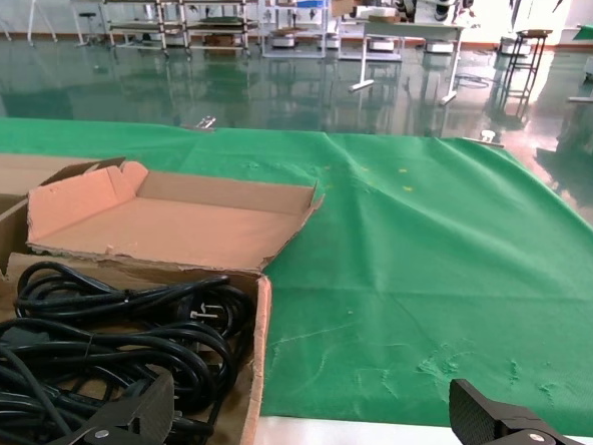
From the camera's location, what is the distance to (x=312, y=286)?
14.28 inches

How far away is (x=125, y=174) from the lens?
49.9 cm

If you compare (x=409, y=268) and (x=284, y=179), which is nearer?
(x=409, y=268)

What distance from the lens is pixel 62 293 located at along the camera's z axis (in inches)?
12.75

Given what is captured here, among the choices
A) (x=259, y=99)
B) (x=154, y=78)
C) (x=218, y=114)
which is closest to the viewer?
(x=218, y=114)

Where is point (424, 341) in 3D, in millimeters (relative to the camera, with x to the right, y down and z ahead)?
(101, 94, 306)

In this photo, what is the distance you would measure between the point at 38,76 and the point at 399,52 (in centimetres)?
364.8

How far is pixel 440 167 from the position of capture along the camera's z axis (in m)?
0.582

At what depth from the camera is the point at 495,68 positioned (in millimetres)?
3880

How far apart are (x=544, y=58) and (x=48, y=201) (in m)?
5.105

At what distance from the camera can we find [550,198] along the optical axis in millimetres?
496

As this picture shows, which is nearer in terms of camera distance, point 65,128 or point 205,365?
point 205,365

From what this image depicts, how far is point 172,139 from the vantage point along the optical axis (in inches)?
26.70

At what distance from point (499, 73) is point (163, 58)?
351.5cm

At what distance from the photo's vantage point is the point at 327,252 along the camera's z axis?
0.407m

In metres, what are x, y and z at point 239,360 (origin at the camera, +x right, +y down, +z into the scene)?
(-0.041, 0.101, 0.285)

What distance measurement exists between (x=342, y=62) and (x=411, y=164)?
385.7 centimetres

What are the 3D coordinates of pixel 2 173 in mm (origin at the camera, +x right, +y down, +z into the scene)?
(-418, -69, 556)

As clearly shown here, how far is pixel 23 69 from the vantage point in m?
4.014

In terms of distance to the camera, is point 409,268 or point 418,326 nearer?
point 418,326

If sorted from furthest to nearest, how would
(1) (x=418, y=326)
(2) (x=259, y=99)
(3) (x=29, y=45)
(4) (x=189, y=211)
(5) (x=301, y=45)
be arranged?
1. (3) (x=29, y=45)
2. (5) (x=301, y=45)
3. (2) (x=259, y=99)
4. (4) (x=189, y=211)
5. (1) (x=418, y=326)

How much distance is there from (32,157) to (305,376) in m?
0.578

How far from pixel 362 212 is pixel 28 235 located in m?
0.347
